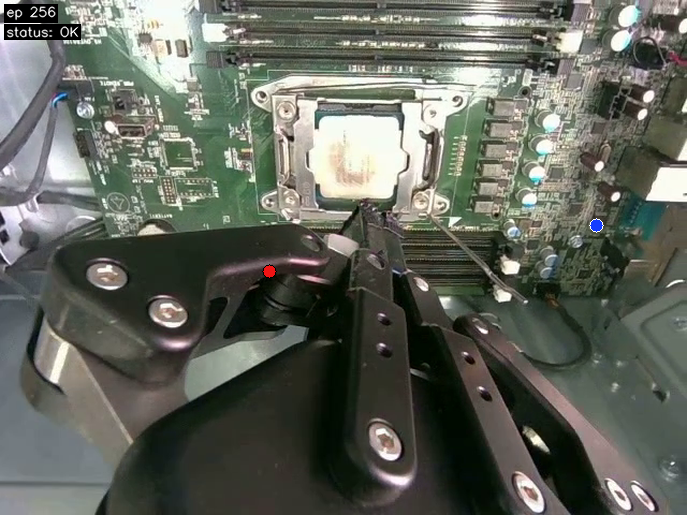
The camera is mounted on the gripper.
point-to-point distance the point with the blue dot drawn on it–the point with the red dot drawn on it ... 216 mm
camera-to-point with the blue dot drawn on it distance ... 240 mm
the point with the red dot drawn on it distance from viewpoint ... 98 mm
